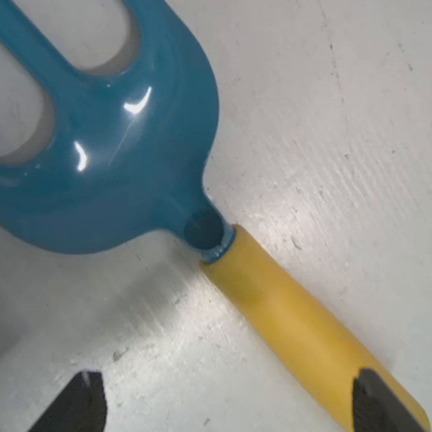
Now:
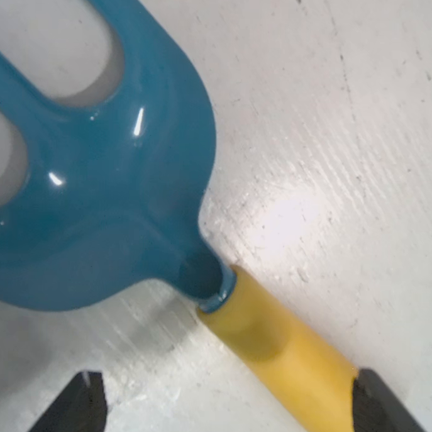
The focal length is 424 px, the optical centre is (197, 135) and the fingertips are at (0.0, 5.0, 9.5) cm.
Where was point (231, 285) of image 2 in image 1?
[230, 240]
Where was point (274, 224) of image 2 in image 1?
[270, 194]
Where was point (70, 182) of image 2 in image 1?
[91, 143]
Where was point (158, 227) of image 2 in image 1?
[167, 187]
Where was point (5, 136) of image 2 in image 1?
[36, 100]
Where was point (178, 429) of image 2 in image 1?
[180, 379]
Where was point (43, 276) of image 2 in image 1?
[65, 223]
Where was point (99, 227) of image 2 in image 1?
[114, 182]
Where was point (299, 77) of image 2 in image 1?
[292, 62]
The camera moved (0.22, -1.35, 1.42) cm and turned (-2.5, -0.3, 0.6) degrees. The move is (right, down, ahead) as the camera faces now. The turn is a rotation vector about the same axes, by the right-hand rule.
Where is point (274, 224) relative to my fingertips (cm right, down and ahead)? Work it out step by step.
In image 1: (270, 194)
Lens distortion: small
Corrected for the turn = (270, 194) rotated by (2.5, 0.3, -0.6) degrees = (272, 175)
Disparity in y = 175 - 224 = -49 px
Pixels from centre = 175 - 135 = 40 px
Depth = (focal length * move down - pixels from centre * move ahead) / disparity = (424 * (-1.35) - 40 * 1.42) / (-49) = (-572.4 - 56.8) / (-49) = -629.2 / (-49) = 12.8 cm
Right of the camera: about 2.3 cm
Down from the camera: about 2.5 cm
From the fingertips = (right, down, depth) - fingertips = (2.3, 2.5, 12.8) - (0.0, 5.0, 9.5) = (2.3, -2.5, 3.3) cm
If I closed now, would that point be between the fingertips? no
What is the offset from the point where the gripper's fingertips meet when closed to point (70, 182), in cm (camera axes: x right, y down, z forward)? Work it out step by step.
In image 1: (91, 143)
Lens distortion: small
Corrected for the turn = (91, 143) rotated by (2.5, 0.3, -0.6) degrees = (93, 126)
Disparity in y = 126 - 182 = -56 px
Pixels from centre = 126 - 135 = -9 px
Depth = (focal length * move down - pixels from centre * move ahead) / disparity = (424 * (-1.35) - (-9) * 1.42) / (-56) = (-572.4 - (-12.78)) / (-56) = -559.62 / (-56) = 10.0 cm
Right of the camera = (x - centre x) * depth / focal length = (70 - 197) * 10.0 / 424 = -3.0 cm
Down from the camera = (y - centre y) * depth / focal length = (182 - 135) * 10.0 / 424 = 1.1 cm
From the fingertips = (right, down, depth) - fingertips = (-3.0, 1.1, 10.0) - (0.0, 5.0, 9.5) = (-3.0, -3.9, 0.5) cm
If I closed now, would that point be between the fingertips? no
